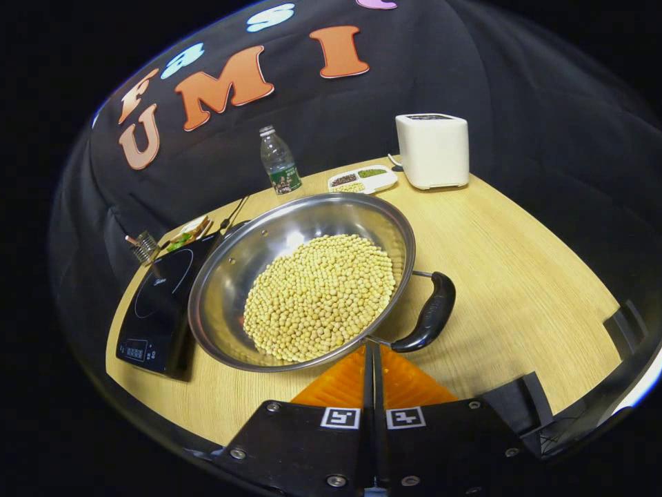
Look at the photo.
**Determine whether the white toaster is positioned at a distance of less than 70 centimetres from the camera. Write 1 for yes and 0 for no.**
1

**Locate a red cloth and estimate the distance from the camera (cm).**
no red cloth in view

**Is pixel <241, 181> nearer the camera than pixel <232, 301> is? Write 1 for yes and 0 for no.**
0

